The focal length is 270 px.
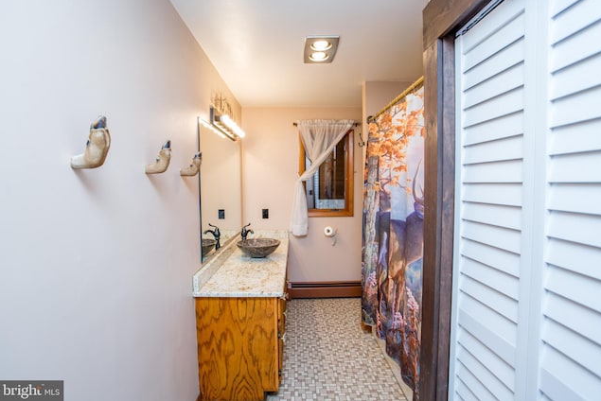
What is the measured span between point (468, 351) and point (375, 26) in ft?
5.51

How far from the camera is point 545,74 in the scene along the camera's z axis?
0.57 metres

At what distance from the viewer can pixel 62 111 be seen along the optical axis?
720 mm

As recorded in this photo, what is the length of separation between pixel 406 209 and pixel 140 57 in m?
1.57

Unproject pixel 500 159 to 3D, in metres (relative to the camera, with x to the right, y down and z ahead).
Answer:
(0.53, -0.11, 0.71)

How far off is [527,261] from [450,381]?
0.54 metres

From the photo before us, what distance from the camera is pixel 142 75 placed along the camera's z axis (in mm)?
1105

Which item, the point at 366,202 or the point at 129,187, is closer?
the point at 129,187

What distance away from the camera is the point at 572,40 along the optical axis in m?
0.52

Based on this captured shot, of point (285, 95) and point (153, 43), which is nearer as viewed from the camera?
point (153, 43)

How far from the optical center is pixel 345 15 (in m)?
1.47

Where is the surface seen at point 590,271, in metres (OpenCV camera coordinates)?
(0.53, 0.13, 0.50)

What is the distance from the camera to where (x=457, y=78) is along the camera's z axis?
0.87 metres

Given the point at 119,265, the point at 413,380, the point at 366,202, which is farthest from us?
the point at 366,202

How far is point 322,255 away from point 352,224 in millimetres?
542

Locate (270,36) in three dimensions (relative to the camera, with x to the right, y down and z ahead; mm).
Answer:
(-185, -1013, 1663)

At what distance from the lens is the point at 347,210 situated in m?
3.37

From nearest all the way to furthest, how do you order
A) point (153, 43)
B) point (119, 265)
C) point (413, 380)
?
1. point (119, 265)
2. point (153, 43)
3. point (413, 380)

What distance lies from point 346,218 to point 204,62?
2.27 meters

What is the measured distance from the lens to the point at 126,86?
1.00m

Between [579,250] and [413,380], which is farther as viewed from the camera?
[413,380]

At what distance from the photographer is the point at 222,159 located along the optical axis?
2.42m

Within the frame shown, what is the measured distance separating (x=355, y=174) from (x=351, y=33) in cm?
182
